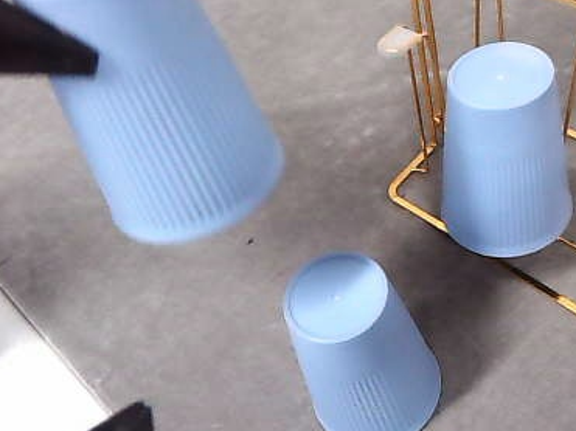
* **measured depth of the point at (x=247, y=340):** 19 in
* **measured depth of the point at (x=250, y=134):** 10 in
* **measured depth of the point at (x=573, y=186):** 19 in
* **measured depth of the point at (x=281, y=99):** 25 in
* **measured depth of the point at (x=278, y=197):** 22 in
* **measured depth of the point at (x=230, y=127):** 10 in
